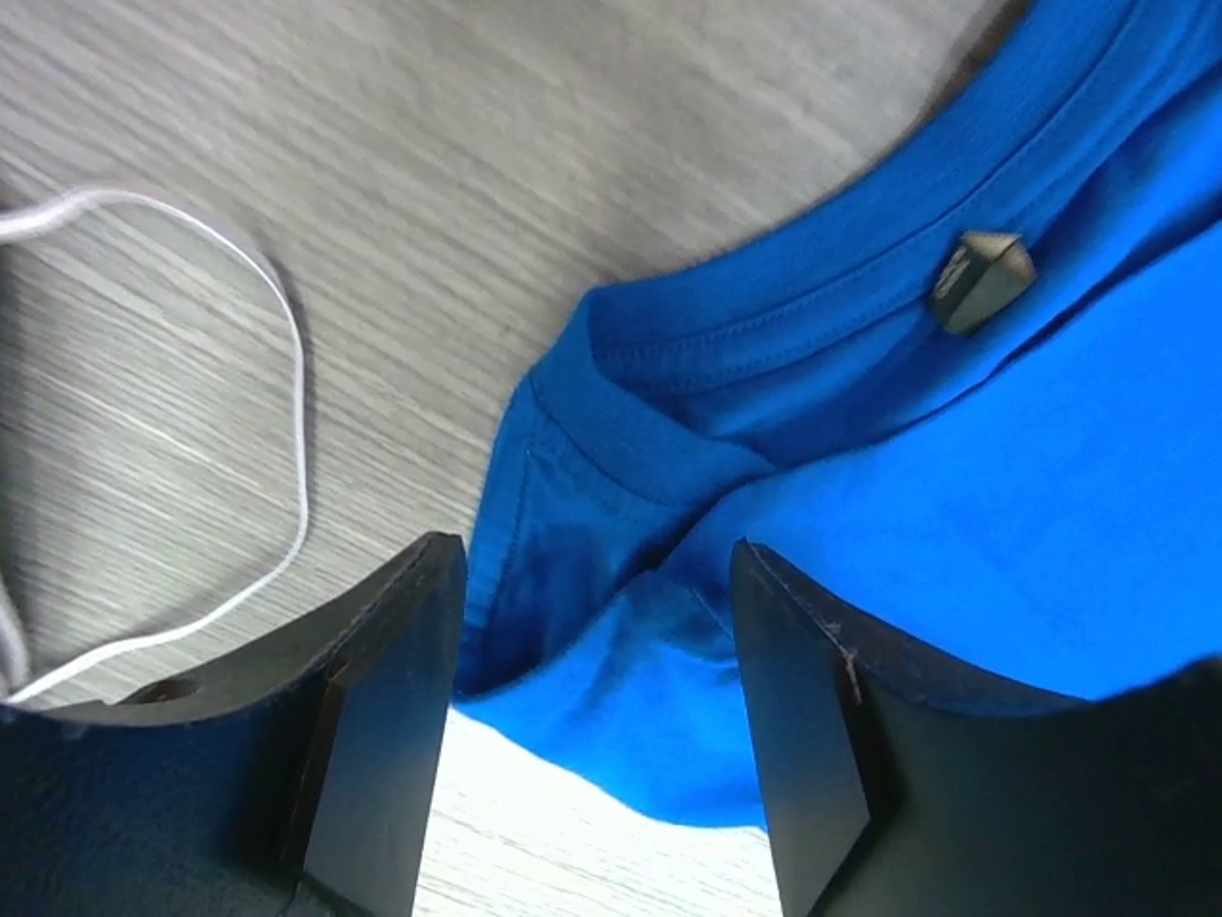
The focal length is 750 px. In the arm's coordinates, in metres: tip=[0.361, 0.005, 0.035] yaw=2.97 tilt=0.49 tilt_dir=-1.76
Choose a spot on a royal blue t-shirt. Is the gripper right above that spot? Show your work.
Royal blue t-shirt: at (1003, 488)
Spot straight below the gripper: (595, 530)
Error right in the picture ≈ 0.087 m
Error up in the picture ≈ 0.008 m
Picture right, in the arm's axes = (cos(yaw), sin(yaw)) = (cos(2.97), sin(2.97)) = (-0.985, 0.171)
Picture up, in the arm's axes = (-sin(yaw), cos(yaw)) = (-0.171, -0.985)
Move = error right × picture right + error up × picture up = 0.087 × (-0.985, 0.171) + 0.008 × (-0.171, -0.985) = (-0.087, 0.007) m
Target = tip + move = (0.361, 0.005) + (-0.087, 0.007) = (0.274, 0.012) m
Distance to move = √((-0.087)² + 0.007²) = 0.087 m
Lined up (within 0.02 m)? 0.087 ≥ 0.02, so no
